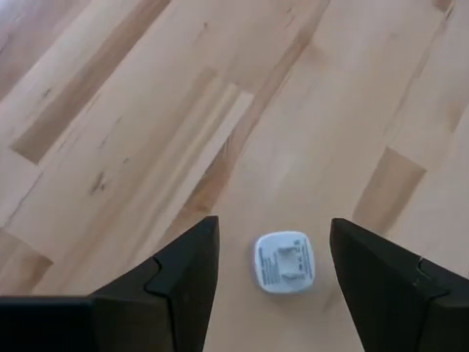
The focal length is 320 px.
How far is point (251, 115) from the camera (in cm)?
21.0
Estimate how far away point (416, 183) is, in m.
0.214
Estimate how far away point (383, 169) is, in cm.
21.3
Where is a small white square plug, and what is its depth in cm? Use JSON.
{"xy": [283, 263], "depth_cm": 15.5}
